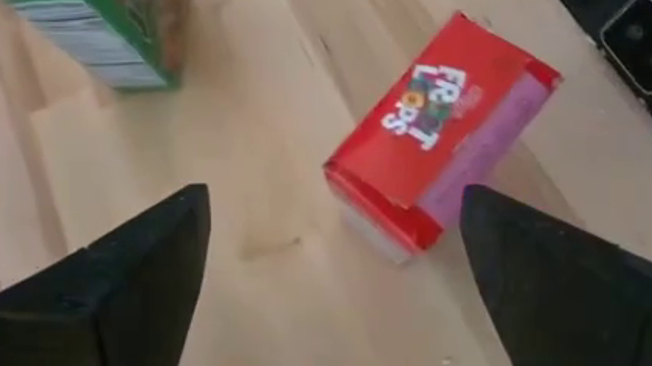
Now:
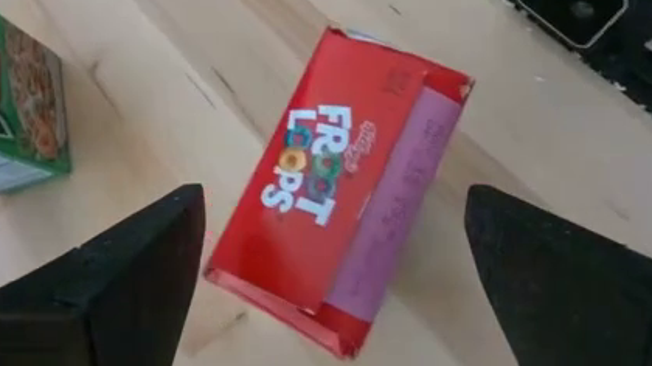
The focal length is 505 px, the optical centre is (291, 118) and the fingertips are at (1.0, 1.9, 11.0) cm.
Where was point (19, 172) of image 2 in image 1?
[142, 75]
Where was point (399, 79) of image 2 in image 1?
[507, 61]
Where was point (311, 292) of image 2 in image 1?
[407, 194]
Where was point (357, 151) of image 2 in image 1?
[464, 105]
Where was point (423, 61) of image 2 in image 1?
[526, 54]
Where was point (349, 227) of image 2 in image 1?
[445, 156]
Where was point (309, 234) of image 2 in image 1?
[414, 154]
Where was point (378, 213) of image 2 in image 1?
[469, 152]
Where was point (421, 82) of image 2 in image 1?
[523, 68]
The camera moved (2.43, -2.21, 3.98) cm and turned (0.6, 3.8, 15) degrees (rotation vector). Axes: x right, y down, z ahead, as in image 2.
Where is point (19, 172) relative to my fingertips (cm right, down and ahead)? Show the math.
Match in image 1: (142, 75)
Lens distortion: small
With the camera's turn undone = (142, 75) rotated by (-0.6, -3.8, -15) degrees = (100, 125)
Disparity in x = 100 − 19 = 81 px
Pixels from centre = 100 − 291 = -191 px
Depth = (focal length × move right − pixels from centre × move ahead) ÷ disparity = (505 × 2.43 − (-191) × 3.98) ÷ 81 = (1227.15 − (-760.18)) ÷ 81 = 1987.33 ÷ 81 = 24.5 cm
Right of the camera ≈ -13.3 cm
Down from the camera ≈ 2.7 cm
From the fingertips = (right, down, depth) − fingertips = (-13.3, 2.7, 24.5) − (1.0, 1.9, 11.0) = (-14.3, 0.8, 13.5) cm
Between the fingers? no
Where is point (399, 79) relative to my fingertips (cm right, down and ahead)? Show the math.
Match in image 1: (507, 61)
Lens distortion: small
With the camera's turn undone = (507, 61) rotated by (-0.6, -3.8, -15) degrees = (448, 19)
Disparity in y = 19 − 79 = -60 px
Pixels from centre = 19 − 118 = -99 px
Depth = (focal length × move down − pixels from centre × move ahead) ÷ disparity = (505 × (-2.21) − (-99) × 3.98) ÷ (-60) = (-1116.05 − (-394.02)) ÷ (-60) = -722.03 ÷ (-60) = 12.0 cm
Right of the camera = (x − centre x) × depth ÷ focal length = (399 − 291) × 12.0 ÷ 505 = 2.6 cm
Down from the camera = (y − centre y) × depth ÷ focal length = (79 − 118) × 12.0 ÷ 505 = -0.9 cm
From the fingertips = (right, down, depth) − fingertips = (2.6, -0.9, 12.0) − (1.0, 1.9, 11.0) = (1.6, -2.8, 1.0) cm
Between the fingers? no
